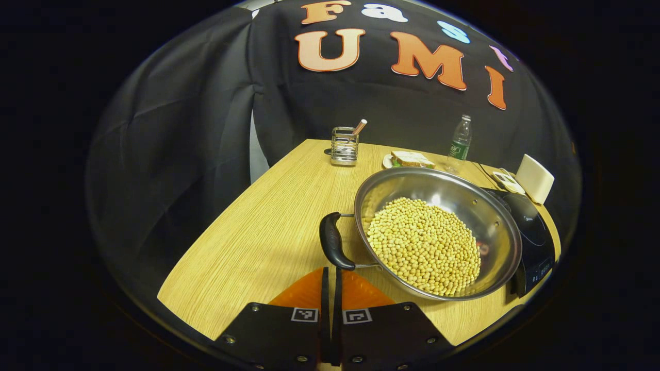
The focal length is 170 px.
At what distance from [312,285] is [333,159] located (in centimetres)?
37.4

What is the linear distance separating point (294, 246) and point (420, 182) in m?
0.272

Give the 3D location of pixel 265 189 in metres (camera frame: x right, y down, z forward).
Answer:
(-0.144, 0.000, 0.334)

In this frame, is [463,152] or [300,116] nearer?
[463,152]

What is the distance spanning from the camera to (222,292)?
0.433 feet

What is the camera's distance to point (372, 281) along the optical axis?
0.175 m

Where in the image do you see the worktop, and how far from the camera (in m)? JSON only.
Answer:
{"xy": [258, 247], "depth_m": 0.209}

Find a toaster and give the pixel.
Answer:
[535, 179]

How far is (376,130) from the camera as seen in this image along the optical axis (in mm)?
689

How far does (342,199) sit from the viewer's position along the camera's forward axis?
1.042 ft

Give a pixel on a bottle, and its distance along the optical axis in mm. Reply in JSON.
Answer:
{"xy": [460, 139], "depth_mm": 372}

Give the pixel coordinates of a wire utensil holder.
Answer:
(344,146)

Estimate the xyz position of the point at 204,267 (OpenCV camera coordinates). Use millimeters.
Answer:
(-185, 128, 158)

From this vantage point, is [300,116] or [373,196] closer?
[373,196]

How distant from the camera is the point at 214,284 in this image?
14.0cm

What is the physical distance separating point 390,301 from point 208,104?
30.75 inches

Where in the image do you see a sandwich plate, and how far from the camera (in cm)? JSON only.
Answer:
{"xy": [410, 159], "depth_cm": 40.5}

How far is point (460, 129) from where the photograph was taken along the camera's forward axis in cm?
36.0

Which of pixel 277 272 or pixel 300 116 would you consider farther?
pixel 300 116

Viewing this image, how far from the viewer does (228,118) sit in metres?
0.545

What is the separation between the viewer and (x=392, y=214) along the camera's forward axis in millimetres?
269

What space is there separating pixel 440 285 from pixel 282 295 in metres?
0.191
